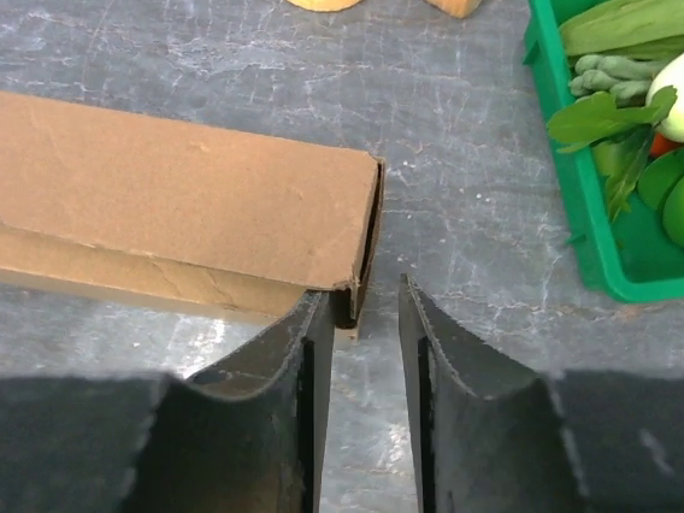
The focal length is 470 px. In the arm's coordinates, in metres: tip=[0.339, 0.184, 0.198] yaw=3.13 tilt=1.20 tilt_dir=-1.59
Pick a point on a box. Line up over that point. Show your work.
Box: pixel (124, 207)
Going straight down, the gripper lands at: (365, 287)
Offset right in the image: about -0.074 m
Offset up in the image: about 0.023 m
Image right, in the arm's axes = (cos(yaw), sin(yaw)) = (cos(3.13), sin(3.13)) = (-1.000, 0.012)
Image up, in the arm's axes = (-sin(yaw), cos(yaw)) = (-0.012, -1.000)
Move = offset right * image right + offset up * image up = -0.074 * (-1.000, 0.012) + 0.023 * (-0.012, -1.000) = (0.074, -0.024) m
New position = tip + move = (0.339, 0.184) + (0.074, -0.024) = (0.413, 0.160) m
Length of the move = sqrt(0.074^2 + (-0.024)^2) = 0.078 m
Lined up before the move (within 0.02 m)? 0.078 >= 0.02, so no
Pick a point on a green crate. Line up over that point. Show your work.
Green crate: pixel (643, 271)
Going straight down, the gripper lands at: (365, 287)
Offset right in the image: about 0.205 m
Offset up in the image: about 0.043 m
Image right, in the arm's axes = (cos(yaw), sin(yaw)) = (cos(3.13), sin(3.13)) = (-1.000, 0.012)
Image up, in the arm's axes = (-sin(yaw), cos(yaw)) = (-0.012, -1.000)
Move = offset right * image right + offset up * image up = 0.205 * (-1.000, 0.012) + 0.043 * (-0.012, -1.000) = (-0.206, -0.041) m
New position = tip + move = (0.339, 0.184) + (-0.206, -0.041) = (0.133, 0.143) m
Length of the move = sqrt((-0.206)^2 + (-0.041)^2) = 0.210 m
Lined up before the move (within 0.02 m)? 0.210 >= 0.02, so no
